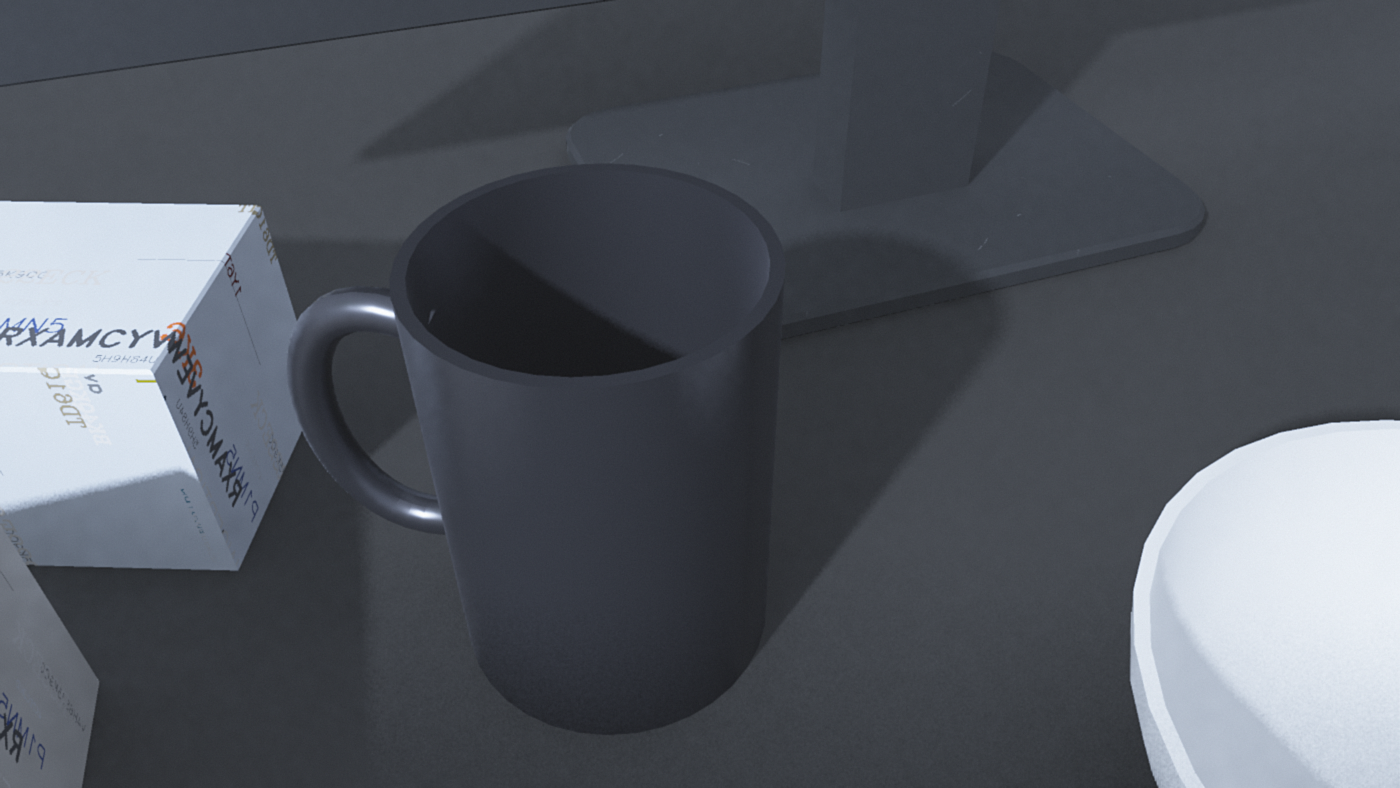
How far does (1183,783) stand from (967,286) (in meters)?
0.221

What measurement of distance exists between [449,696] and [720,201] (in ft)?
0.445

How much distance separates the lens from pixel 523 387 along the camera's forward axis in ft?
0.616

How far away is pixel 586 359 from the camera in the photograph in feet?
0.909

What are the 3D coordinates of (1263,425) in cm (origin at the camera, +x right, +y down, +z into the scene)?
(17.4, 1.0, 33.7)

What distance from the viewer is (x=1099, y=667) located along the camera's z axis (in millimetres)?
271

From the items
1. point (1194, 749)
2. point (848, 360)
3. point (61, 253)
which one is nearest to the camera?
point (1194, 749)

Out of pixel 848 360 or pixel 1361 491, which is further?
pixel 848 360

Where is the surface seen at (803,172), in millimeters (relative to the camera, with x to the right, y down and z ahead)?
(41, -88, 435)

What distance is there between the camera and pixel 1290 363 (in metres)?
0.360

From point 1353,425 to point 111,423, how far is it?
0.960ft

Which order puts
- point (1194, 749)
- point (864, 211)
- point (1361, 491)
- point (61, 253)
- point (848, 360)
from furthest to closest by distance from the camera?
point (864, 211) → point (848, 360) → point (61, 253) → point (1361, 491) → point (1194, 749)

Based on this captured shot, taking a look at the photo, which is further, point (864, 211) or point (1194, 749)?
point (864, 211)

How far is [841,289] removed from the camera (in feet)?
1.230

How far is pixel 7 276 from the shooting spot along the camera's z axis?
27.8cm

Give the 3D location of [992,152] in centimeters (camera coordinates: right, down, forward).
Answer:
(12.0, -9.9, 44.7)

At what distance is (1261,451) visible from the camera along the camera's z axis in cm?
24.9

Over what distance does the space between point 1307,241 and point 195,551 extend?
397mm

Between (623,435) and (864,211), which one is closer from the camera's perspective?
(623,435)

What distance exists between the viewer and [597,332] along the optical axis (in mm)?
272

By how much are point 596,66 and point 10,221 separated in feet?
0.969

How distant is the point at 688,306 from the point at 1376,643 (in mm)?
185

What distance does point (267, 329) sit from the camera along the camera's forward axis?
0.310 m
